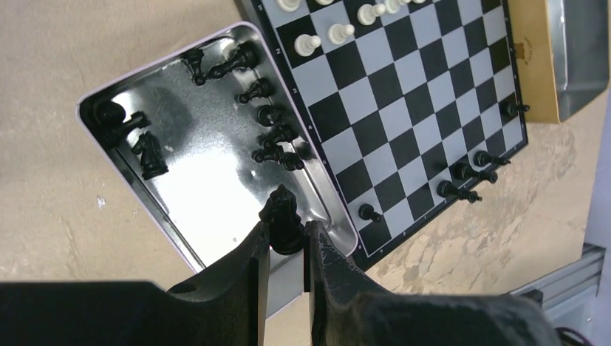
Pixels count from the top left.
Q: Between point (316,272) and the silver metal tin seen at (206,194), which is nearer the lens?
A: Point (316,272)
